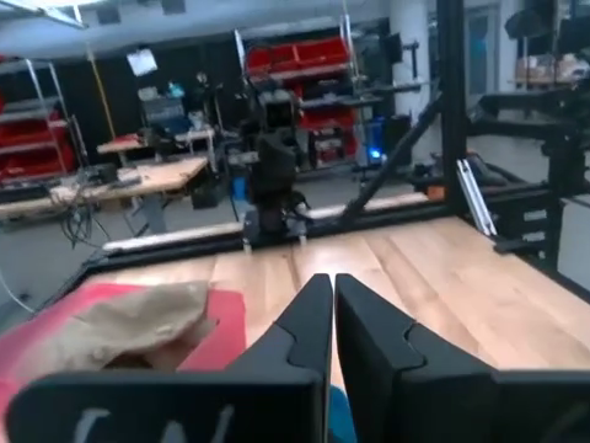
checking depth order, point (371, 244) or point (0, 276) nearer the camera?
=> Point (371, 244).
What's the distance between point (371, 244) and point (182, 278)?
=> 34 cm.
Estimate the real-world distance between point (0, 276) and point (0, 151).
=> 139 cm.
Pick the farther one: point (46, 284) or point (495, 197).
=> Point (46, 284).
